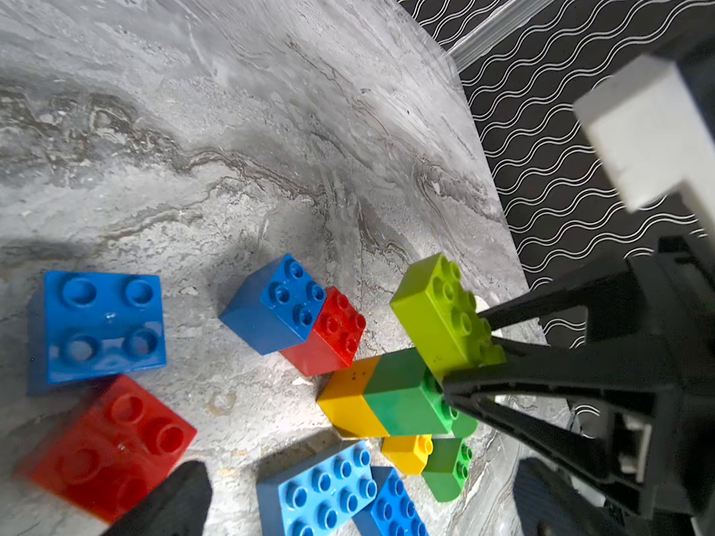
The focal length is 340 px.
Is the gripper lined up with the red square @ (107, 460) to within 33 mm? no
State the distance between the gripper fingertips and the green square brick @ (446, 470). Roughly 189 mm.
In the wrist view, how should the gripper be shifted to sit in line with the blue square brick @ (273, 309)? Correction is 43 mm left and 8 mm up.
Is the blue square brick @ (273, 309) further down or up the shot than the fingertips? In the shot, the blue square brick @ (273, 309) appears further up.
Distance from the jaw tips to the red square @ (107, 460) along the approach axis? The red square @ (107, 460): 6 mm.
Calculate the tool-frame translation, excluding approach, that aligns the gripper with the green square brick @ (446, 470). Go 61 mm right and 143 mm down.
